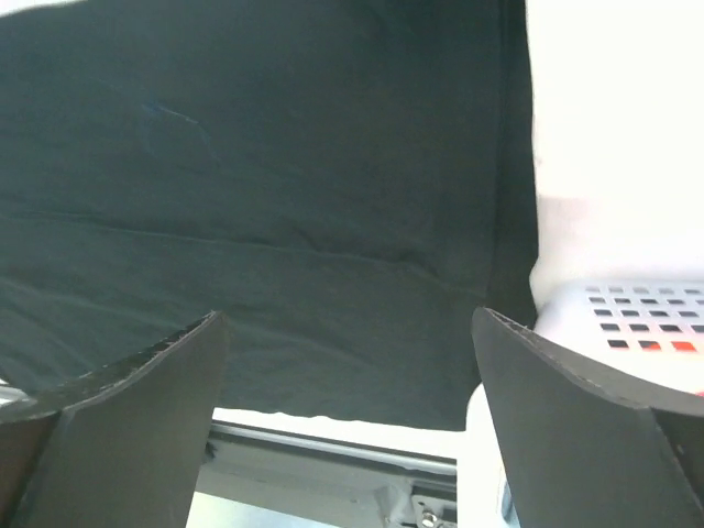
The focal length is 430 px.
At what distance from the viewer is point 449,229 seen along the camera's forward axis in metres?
0.24

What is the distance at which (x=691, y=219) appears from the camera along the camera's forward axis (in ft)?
0.66

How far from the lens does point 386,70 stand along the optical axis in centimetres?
20.5

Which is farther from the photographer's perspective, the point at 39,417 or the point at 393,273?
the point at 393,273

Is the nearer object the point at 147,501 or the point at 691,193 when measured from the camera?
the point at 147,501

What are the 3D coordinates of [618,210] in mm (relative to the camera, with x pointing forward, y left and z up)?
(209, -132, 28)

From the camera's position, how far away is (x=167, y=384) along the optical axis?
0.10 metres

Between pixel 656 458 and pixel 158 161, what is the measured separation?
1.027ft

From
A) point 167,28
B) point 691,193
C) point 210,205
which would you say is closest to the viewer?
point 691,193

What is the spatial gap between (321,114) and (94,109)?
173mm

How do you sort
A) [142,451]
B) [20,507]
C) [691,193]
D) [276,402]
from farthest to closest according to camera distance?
1. [276,402]
2. [691,193]
3. [142,451]
4. [20,507]

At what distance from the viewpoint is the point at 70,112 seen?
299 mm

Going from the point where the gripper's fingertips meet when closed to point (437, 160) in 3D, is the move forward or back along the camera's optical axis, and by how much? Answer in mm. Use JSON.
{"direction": "forward", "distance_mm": 70}

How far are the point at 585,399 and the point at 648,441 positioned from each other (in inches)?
0.65

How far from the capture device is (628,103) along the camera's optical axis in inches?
7.19

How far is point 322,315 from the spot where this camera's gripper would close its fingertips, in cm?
15.9

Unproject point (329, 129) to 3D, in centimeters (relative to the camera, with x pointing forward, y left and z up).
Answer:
(23.2, 1.2, 7.5)

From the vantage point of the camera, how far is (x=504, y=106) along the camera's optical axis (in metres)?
0.20

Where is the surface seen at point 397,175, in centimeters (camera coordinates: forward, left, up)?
(23.1, -2.5, 5.0)

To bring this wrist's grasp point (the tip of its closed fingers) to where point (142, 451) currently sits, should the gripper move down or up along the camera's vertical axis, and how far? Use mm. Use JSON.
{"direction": "down", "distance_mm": 21}

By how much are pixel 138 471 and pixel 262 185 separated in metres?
0.21

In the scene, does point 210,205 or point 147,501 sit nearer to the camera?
point 147,501

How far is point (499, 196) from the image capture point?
0.725 feet

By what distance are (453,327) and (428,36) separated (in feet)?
0.55

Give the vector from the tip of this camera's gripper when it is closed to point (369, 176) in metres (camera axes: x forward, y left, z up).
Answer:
(0.087, -0.011, 0.068)

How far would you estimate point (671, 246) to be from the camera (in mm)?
210

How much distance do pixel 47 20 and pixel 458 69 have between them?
25.3 centimetres
